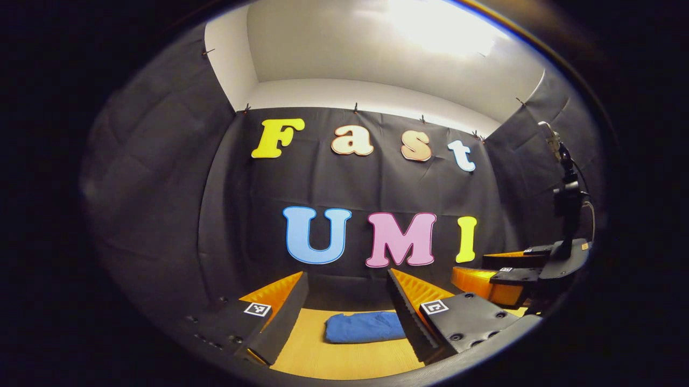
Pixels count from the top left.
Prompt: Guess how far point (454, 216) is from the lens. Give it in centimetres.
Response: I'd say 78.0cm.

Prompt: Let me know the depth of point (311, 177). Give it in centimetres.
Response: 81.8cm.

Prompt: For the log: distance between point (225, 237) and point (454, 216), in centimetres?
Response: They're about 119.6cm apart.

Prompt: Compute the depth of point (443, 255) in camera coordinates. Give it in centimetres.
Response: Estimated at 73.1cm.

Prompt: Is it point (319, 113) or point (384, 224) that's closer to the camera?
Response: Point (384, 224) is in front.

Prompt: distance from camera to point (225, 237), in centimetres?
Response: The depth is 69.8cm.

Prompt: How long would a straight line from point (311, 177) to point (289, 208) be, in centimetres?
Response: About 19.8cm.

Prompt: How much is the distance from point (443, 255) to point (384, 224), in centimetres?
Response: approx 38.2cm

